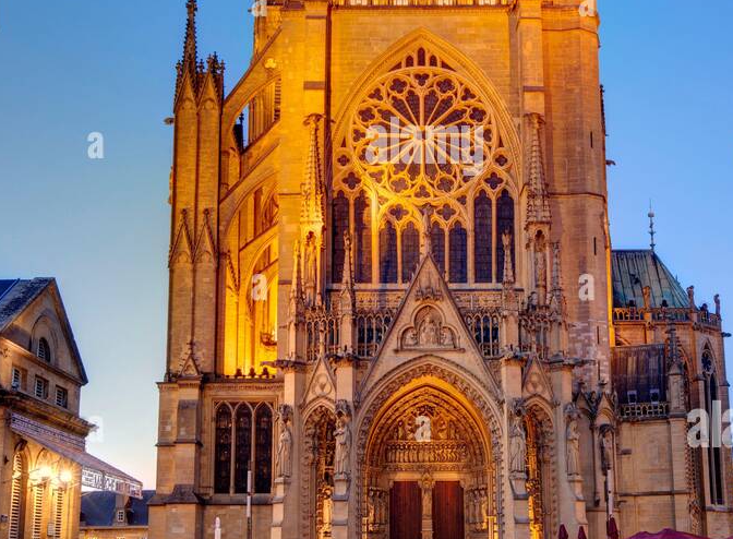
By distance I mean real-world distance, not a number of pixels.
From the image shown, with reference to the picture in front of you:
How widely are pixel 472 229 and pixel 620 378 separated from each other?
386 inches

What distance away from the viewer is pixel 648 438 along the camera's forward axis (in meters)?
48.4

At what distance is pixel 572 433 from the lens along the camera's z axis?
42275mm

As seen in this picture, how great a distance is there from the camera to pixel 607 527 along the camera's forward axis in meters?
43.0

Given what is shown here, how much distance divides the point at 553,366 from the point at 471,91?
39.8ft

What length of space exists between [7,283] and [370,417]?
16146mm

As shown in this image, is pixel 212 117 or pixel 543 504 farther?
pixel 212 117

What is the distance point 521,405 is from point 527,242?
6653mm

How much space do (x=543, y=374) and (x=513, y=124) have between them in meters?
10.6

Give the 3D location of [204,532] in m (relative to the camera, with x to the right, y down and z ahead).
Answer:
(-5.86, 9.54, 45.25)

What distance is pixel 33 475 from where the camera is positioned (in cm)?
4677

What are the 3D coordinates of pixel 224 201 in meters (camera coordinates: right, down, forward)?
(-5.77, -2.79, 49.78)

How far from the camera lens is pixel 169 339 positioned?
47.7m

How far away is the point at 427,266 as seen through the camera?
140 ft

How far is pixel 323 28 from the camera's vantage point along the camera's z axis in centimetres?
4787

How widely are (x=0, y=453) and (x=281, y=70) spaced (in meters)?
18.2

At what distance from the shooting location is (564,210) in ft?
157

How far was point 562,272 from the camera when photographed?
47.2 m

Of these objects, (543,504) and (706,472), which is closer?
(543,504)

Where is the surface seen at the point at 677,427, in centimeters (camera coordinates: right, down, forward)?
(1225, 619, 4783)
